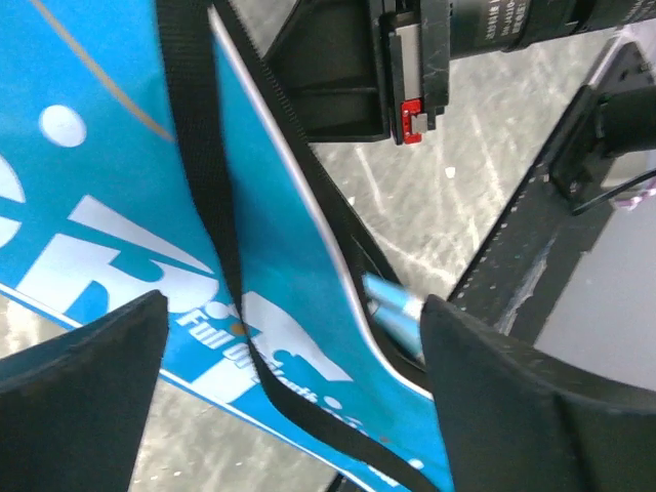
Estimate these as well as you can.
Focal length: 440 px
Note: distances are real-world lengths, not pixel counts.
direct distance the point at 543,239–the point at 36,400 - 18.5 in
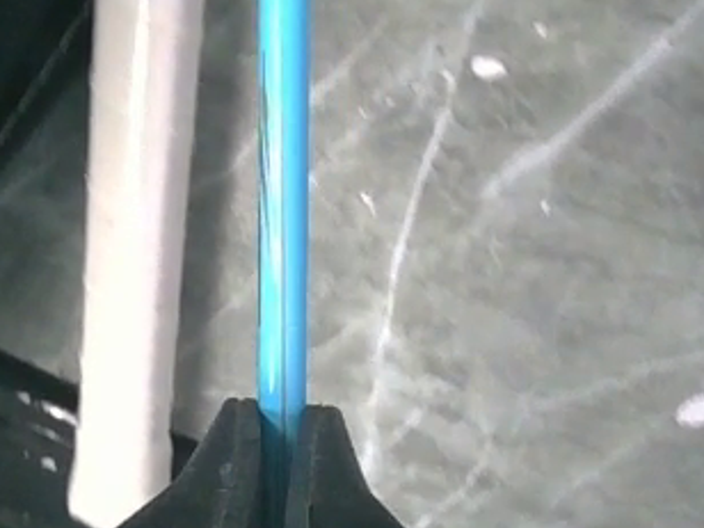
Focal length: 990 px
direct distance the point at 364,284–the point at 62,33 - 4.1 in
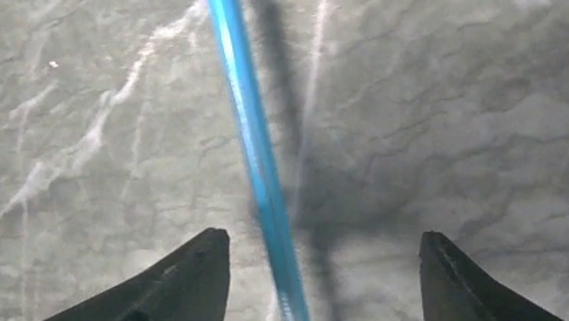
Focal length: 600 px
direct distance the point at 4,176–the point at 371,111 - 4.4 in
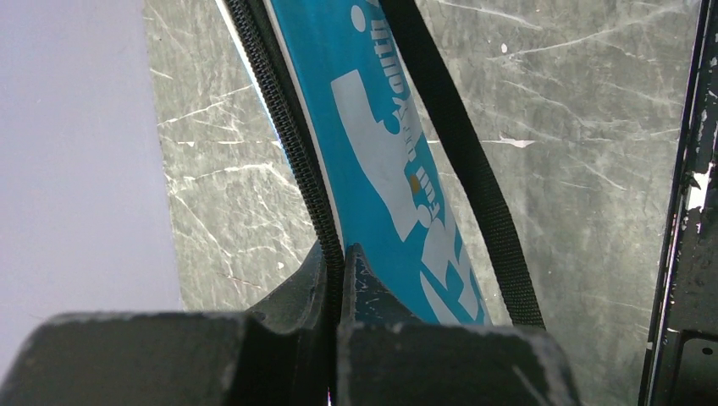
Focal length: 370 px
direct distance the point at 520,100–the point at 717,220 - 6.9 in
